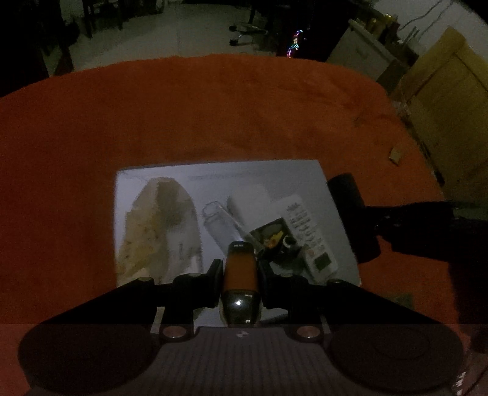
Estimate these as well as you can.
- Distance of the crinkly bag @ column 159, row 225 from the lens, in cm?
- 22.9 centimeters
- How far is the white box @ column 250, row 201 away from the orange cloth @ column 213, row 116, in cm?
- 22.5 centimeters
- Distance from the crinkly bag @ column 159, row 225 to the white remote @ column 308, row 235, in cm?
- 19.9 centimeters
- The orange tube @ column 240, row 268 vs the white sheet @ column 274, row 174: is the first one nearer the camera?
- Yes
- What's the range from the camera to the orange cloth @ column 213, row 116, in cm?
- 43.3 centimeters
